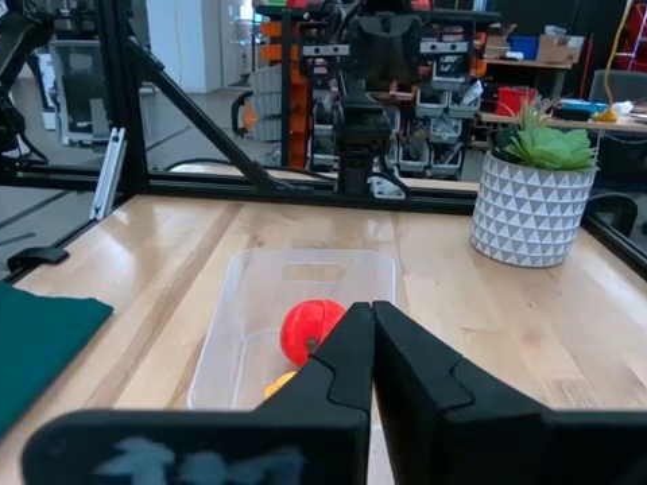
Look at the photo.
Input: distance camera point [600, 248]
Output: It's 62.0 centimetres away.
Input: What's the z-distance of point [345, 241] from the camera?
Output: That's 59.9 centimetres.
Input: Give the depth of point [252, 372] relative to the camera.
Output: 36.0 centimetres from the camera.
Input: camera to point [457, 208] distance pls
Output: I'd say 71.2 centimetres.
